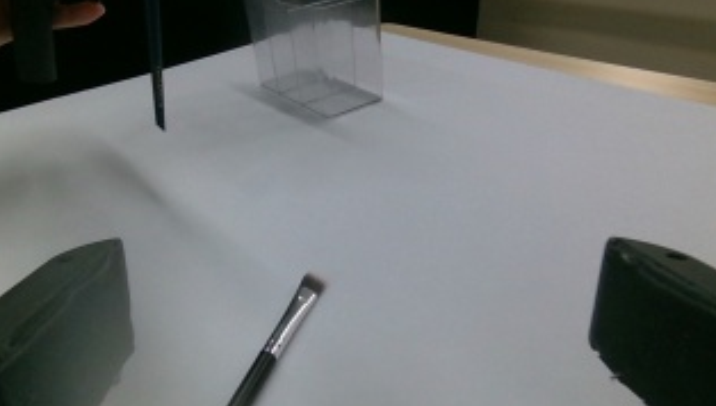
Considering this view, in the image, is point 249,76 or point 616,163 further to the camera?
point 249,76

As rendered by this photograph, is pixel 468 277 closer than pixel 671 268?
No

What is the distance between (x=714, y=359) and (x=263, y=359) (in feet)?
0.517

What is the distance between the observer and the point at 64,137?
42.2 centimetres

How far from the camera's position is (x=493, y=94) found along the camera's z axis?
0.414 metres

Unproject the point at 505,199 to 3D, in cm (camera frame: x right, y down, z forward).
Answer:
(8.1, -0.2, 28.4)

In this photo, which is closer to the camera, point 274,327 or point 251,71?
point 274,327

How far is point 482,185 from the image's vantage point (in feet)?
0.979

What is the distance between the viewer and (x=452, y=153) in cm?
33.4

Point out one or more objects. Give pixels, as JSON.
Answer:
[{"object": "clear box", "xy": [315, 39]}]

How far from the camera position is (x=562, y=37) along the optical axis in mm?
1563

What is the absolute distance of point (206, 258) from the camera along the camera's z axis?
10.14 inches

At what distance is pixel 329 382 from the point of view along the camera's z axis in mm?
186

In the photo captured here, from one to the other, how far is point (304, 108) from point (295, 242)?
0.193 metres

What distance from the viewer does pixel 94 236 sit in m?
0.284

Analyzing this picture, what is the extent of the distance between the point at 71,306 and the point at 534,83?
42.5cm

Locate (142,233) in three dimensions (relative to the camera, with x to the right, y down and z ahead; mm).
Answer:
(-127, 18, 282)

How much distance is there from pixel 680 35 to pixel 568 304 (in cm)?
142.3
